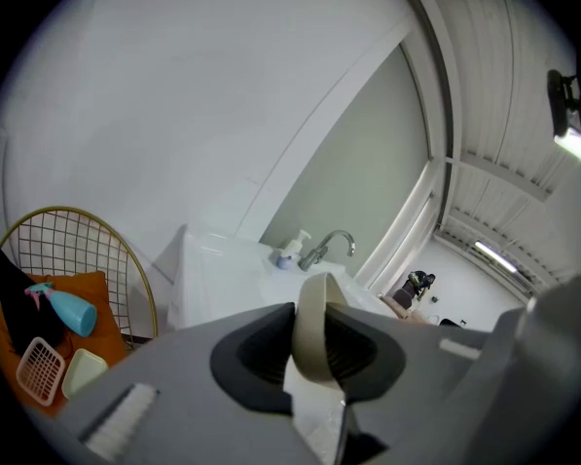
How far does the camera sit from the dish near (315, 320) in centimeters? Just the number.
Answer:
8.8
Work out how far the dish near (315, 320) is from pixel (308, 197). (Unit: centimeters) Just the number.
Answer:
67.5
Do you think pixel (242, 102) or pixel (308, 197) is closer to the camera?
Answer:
pixel (242, 102)
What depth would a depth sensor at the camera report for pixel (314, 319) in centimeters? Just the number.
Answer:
8.9
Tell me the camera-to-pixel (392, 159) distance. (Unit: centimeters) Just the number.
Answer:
91.9
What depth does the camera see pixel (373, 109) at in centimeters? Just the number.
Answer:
61.2
